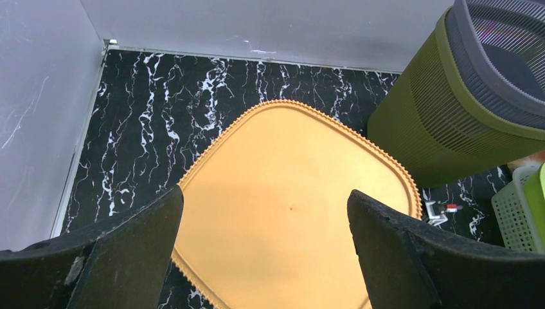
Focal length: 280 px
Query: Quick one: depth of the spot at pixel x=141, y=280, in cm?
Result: Approximately 9.8 cm.
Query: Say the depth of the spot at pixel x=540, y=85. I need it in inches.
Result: 19.6 in, roughly.
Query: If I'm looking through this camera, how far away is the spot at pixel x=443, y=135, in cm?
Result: Roughly 45.2 cm from the viewpoint.
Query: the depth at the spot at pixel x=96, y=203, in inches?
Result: The camera is 20.7 in from the spot at pixel x=96, y=203.
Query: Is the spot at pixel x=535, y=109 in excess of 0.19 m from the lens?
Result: Yes.
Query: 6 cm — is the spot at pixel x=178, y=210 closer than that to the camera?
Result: No.
